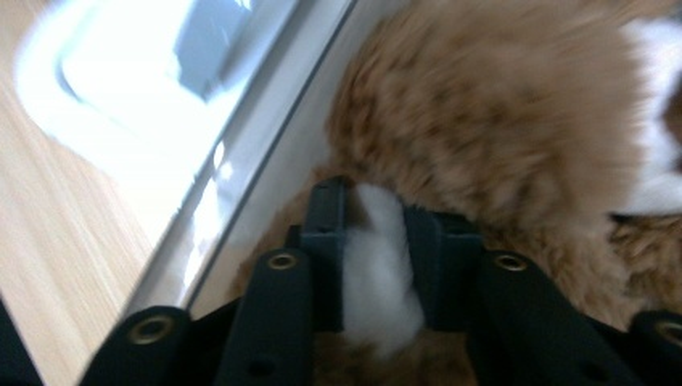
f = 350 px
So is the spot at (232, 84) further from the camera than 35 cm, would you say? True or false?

false

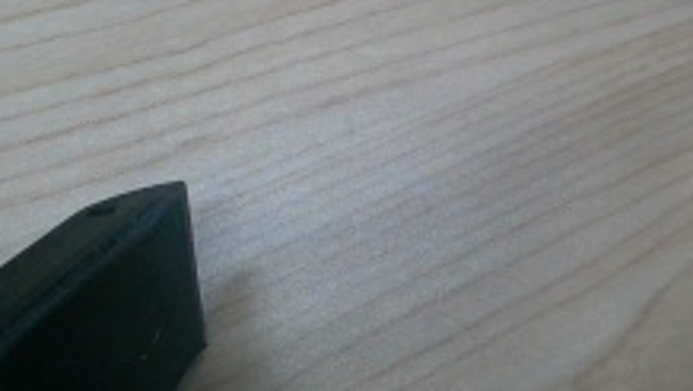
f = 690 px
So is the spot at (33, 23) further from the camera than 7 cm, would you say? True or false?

true

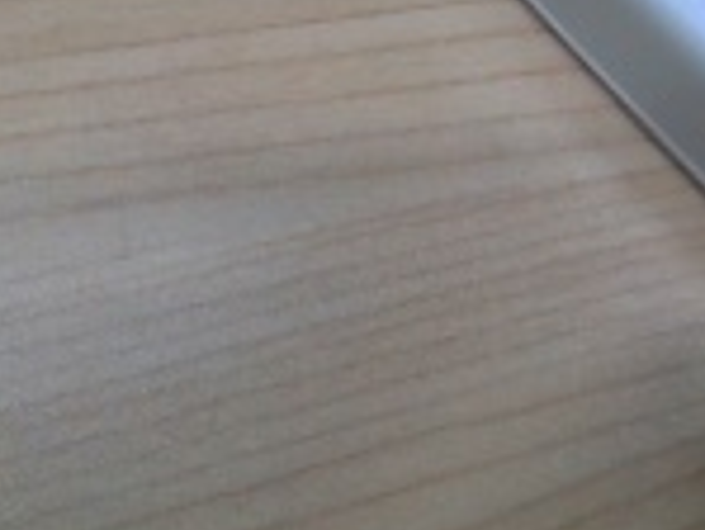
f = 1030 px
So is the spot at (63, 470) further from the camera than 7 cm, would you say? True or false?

true

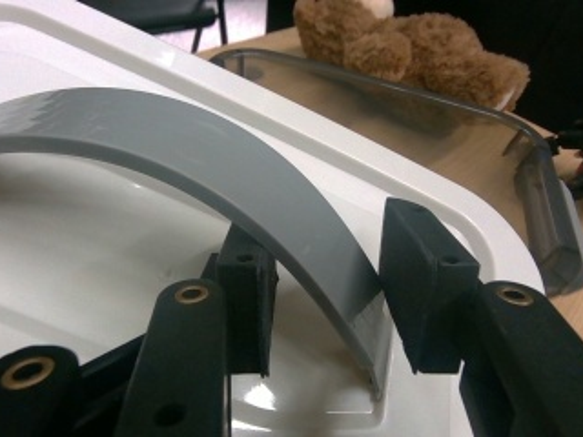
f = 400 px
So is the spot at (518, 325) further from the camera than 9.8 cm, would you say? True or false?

false

